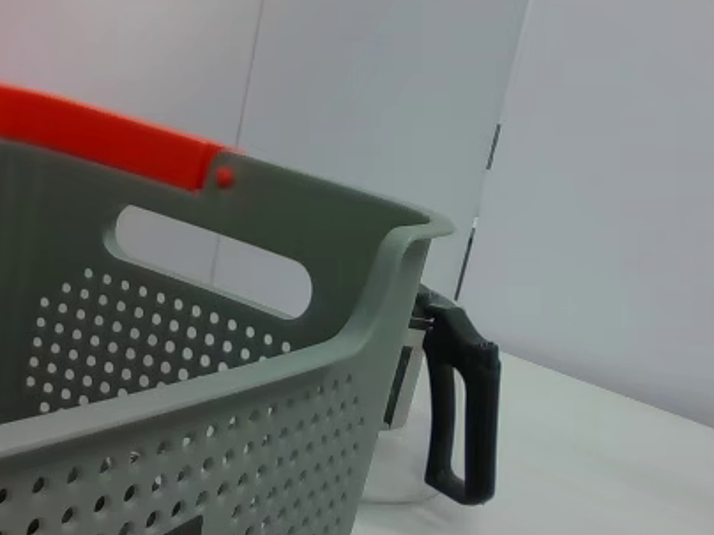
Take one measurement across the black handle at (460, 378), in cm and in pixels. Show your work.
Real size ≈ 11.0 cm
Endpoints: (458, 308), (464, 504)
Size in the image = √((464 - 458)² + (504 - 308)²) = 196 px
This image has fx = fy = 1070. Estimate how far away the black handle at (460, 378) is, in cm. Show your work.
Depth = focal length × real size / size in the image = 1070 × 11.0 / 196 = 60.1 cm
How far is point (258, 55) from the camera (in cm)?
68.5
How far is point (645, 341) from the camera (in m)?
0.973
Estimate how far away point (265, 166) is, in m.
0.462
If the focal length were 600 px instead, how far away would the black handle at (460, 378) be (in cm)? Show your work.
Depth = focal length × real size / size in the image = 600 × 11.0 / 196 = 33.7 cm
